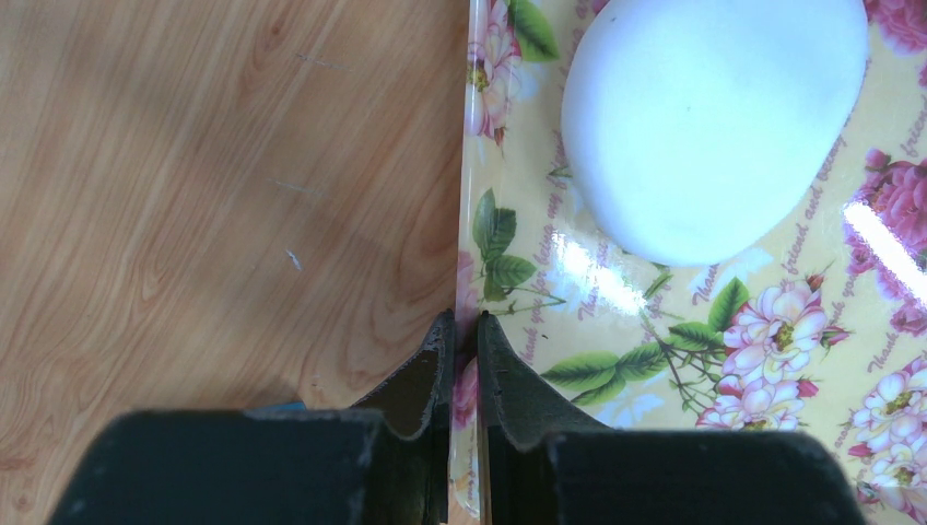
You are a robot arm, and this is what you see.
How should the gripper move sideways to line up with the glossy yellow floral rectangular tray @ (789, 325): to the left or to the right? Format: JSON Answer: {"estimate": "right"}
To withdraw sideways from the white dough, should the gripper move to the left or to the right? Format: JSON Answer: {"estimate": "left"}
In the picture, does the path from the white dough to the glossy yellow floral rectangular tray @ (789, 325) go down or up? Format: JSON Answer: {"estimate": "down"}
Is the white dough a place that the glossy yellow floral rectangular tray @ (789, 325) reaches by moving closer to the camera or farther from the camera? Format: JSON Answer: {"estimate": "closer"}
